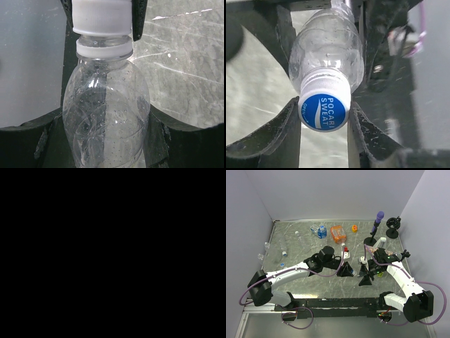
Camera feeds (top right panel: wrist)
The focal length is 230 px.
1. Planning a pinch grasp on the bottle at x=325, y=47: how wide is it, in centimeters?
Somewhere near 5.8 centimeters.
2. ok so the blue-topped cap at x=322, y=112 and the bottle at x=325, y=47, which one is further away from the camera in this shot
the bottle
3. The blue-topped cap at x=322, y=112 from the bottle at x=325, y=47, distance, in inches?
Looks like 2.1 inches.
